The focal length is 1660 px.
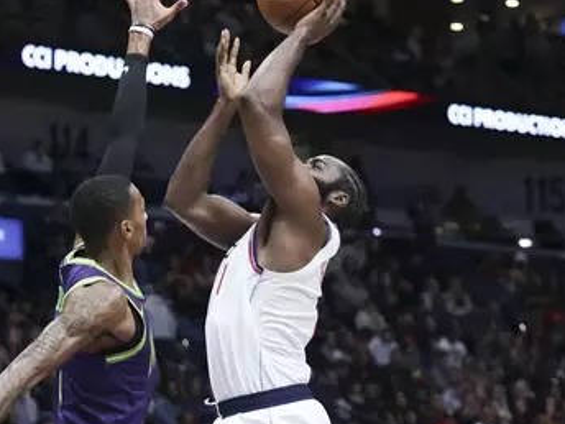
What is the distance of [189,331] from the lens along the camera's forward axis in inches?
719

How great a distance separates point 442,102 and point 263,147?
62.9ft

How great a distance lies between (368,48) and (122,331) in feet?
64.4

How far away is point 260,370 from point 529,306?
715 inches

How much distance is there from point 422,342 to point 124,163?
51.0ft

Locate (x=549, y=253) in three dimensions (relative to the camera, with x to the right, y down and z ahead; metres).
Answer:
(4.07, 0.64, 25.56)

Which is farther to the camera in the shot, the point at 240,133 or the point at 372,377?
the point at 240,133

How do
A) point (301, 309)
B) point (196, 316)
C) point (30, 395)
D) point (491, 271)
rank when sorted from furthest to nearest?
point (491, 271) > point (196, 316) > point (30, 395) > point (301, 309)

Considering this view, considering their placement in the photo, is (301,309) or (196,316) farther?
(196,316)

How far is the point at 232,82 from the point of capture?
5778 mm

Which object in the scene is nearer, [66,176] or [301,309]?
[301,309]

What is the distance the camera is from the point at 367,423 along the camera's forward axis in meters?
18.2

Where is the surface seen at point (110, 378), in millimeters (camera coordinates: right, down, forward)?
(-554, 539, 5324)

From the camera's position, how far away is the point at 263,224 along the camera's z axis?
19.3ft

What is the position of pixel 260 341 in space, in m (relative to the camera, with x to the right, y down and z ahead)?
(-0.08, 0.45, 5.77)

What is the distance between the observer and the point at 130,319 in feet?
17.3

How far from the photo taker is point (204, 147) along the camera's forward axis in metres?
6.05

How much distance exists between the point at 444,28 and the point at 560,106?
3.88m

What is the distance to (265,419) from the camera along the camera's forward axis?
5694 millimetres

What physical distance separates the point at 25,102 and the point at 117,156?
18.0 m

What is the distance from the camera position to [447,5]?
96.1ft

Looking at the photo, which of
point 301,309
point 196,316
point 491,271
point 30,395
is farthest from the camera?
point 491,271

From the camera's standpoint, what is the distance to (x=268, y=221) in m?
5.87
